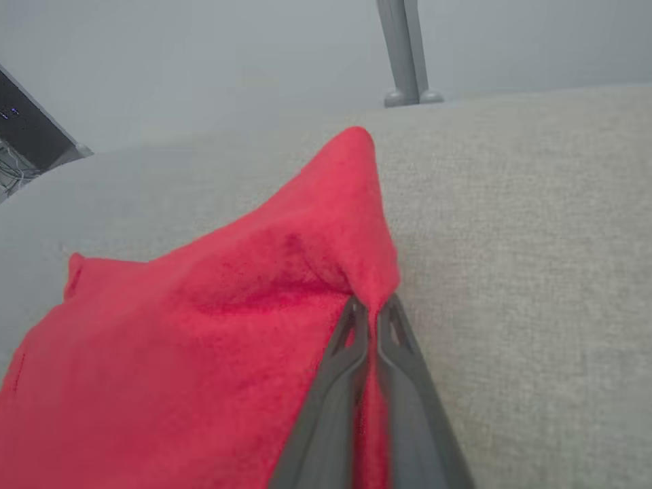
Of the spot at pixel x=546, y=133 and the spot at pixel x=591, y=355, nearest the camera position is the spot at pixel x=591, y=355.
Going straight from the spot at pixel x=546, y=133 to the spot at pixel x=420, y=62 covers 15.0 in.
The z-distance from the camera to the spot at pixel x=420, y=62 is 20.5 in.
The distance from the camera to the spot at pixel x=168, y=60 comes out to 28.3 in.
